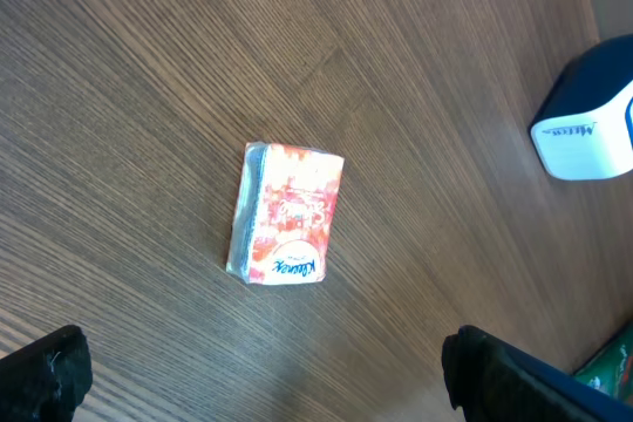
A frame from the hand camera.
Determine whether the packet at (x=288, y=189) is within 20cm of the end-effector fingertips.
Yes.

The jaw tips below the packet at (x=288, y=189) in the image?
Yes.

